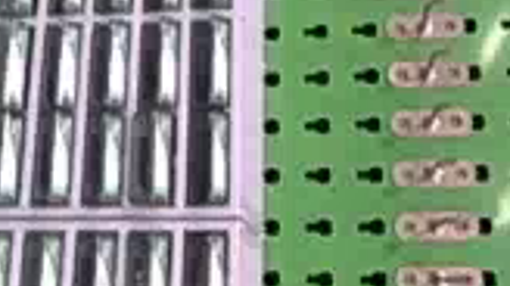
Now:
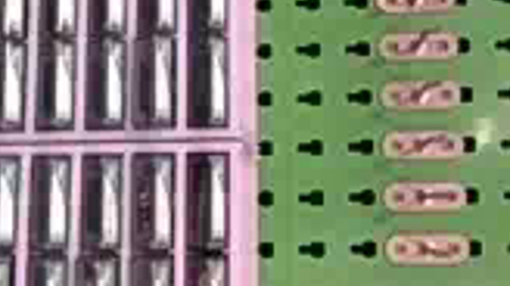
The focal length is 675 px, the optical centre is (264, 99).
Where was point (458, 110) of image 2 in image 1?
[473, 189]
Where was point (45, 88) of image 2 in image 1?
[42, 162]
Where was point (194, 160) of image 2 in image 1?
[192, 239]
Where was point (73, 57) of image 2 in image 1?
[71, 131]
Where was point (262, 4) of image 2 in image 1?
[270, 79]
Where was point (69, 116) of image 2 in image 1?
[65, 191]
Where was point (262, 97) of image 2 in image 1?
[269, 174]
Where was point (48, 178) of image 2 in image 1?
[40, 256]
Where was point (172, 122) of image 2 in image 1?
[170, 200]
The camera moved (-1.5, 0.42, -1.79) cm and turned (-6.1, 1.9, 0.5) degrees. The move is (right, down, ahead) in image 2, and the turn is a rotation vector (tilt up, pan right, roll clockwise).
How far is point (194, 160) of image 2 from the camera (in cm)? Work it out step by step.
Match in image 1: (192, 239)
Lens distortion: small
Without the rotation = (192, 239) rotated by (6.1, -1.9, -0.5) degrees = (172, 167)
Shift in x = 172 − 194 = -22 px
Pixels from centre = 172 − 264 = -92 px
Depth = (focal length × move right − pixels from centre × move ahead) ÷ shift = (675 × (-1.5) − (-92) × (-1.79)) ÷ (-22) = (-1012.5 − 164.68) ÷ (-22) = -1177.18 ÷ (-22) = 53.5 cm
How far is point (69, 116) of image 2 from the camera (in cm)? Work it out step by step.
Match in image 1: (65, 191)
Lens distortion: small
Without the rotation = (65, 191) rotated by (6.1, -1.9, -0.5) degrees = (43, 121)
Shift in x = 43 − 69 = -26 px
Pixels from centre = 43 − 264 = -221 px
Depth = (focal length × move right − pixels from centre × move ahead) ÷ shift = (675 × (-1.5) − (-221) × (-1.79)) ÷ (-26) = (-1012.5 − 395.59) ÷ (-26) = -1408.09 ÷ (-26) = 54.2 cm
